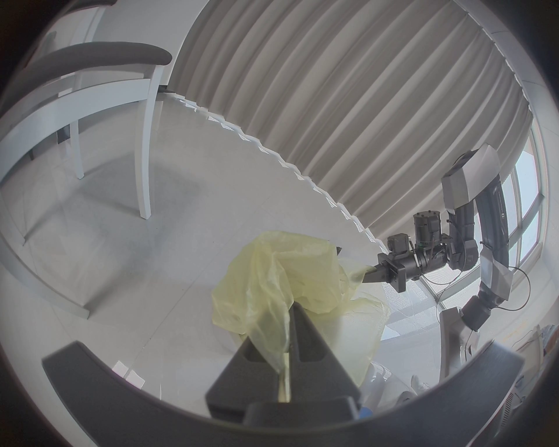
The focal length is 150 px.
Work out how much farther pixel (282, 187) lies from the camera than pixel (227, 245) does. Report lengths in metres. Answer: 0.478 meters
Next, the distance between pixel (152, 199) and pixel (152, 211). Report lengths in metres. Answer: 0.058 meters
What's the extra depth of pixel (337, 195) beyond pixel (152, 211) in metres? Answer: 0.894 meters
